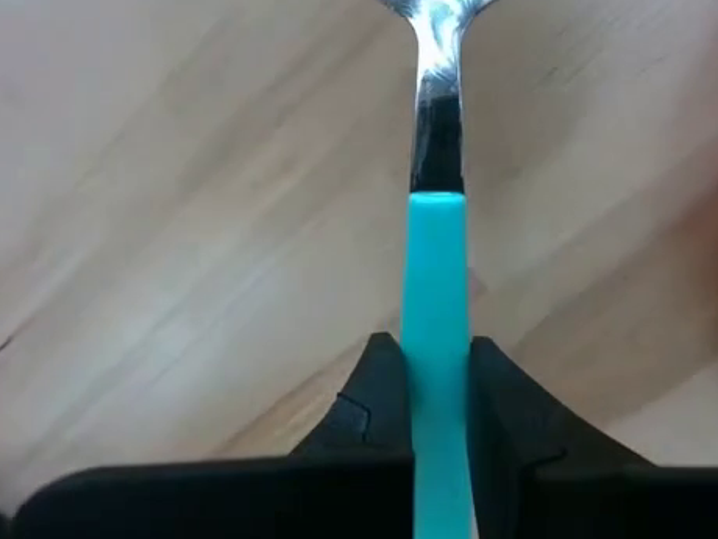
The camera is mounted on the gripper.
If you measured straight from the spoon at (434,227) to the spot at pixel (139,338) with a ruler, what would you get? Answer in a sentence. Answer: The distance separating the spoon at (434,227) and the spot at pixel (139,338) is roughly 8.7 cm.
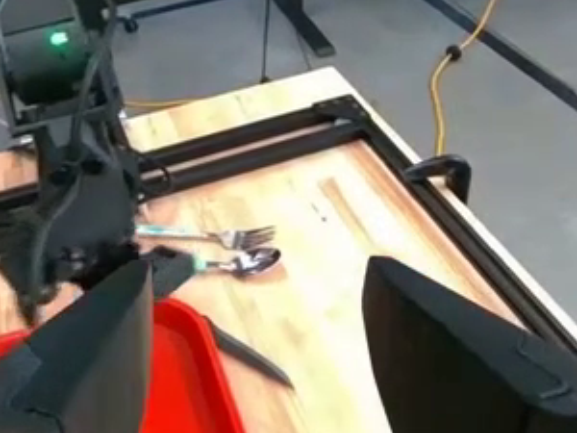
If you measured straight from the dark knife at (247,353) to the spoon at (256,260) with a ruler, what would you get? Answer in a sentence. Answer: The distance separating the dark knife at (247,353) and the spoon at (256,260) is roughly 11.5 cm.
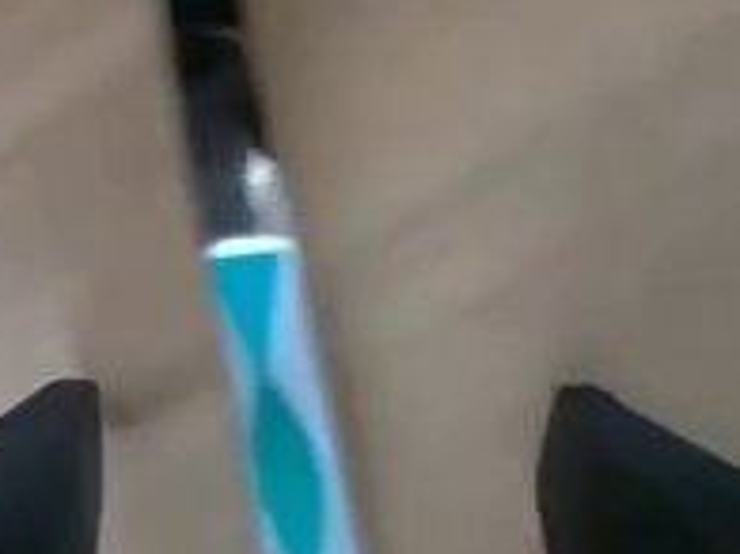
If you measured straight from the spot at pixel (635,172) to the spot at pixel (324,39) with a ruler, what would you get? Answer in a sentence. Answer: The distance separating the spot at pixel (635,172) and the spot at pixel (324,39) is roughly 2.5 cm.
